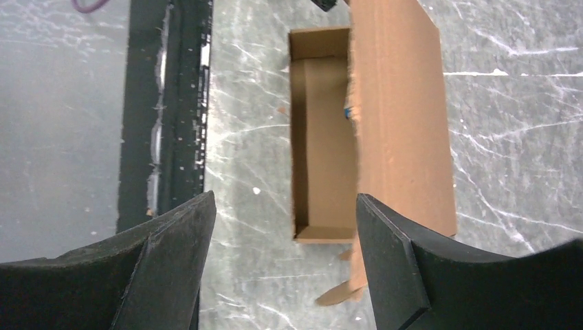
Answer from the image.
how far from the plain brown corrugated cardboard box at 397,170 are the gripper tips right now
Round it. 11 cm
